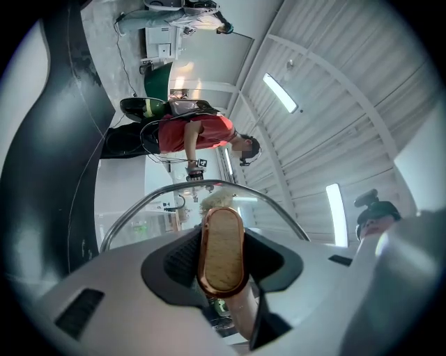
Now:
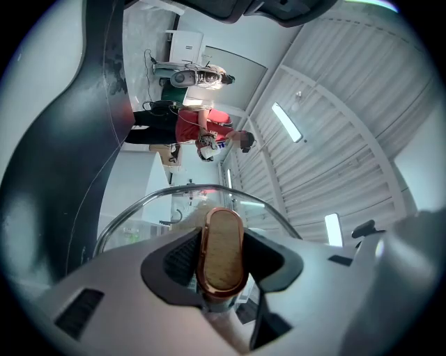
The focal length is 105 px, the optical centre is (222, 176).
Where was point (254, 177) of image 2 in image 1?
hidden
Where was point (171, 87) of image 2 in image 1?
[152, 73]
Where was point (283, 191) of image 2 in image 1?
[282, 164]
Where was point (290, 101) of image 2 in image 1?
[282, 71]
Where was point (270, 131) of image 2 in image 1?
[264, 104]
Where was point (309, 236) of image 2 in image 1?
[310, 207]
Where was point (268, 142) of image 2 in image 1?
[263, 116]
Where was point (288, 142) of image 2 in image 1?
[284, 114]
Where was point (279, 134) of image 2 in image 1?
[274, 106]
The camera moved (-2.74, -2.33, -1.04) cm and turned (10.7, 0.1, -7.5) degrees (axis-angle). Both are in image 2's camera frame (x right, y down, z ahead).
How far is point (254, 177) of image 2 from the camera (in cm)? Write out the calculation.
In image 1: hidden, so can't triangulate
Estimated depth ≈ 327.4 cm
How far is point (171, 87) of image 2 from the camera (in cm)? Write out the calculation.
In image 1: (152, 73)
Lens distortion: too large to triangulate
Estimated depth ≈ 195.6 cm
